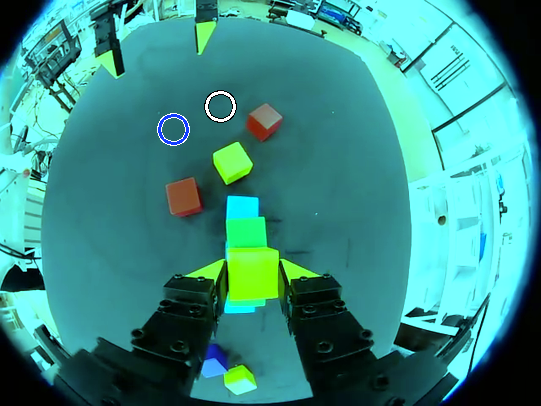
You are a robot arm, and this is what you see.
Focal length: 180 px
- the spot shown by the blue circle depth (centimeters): 19.8
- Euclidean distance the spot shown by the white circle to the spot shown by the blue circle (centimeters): 7.1
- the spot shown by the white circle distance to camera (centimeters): 21.7
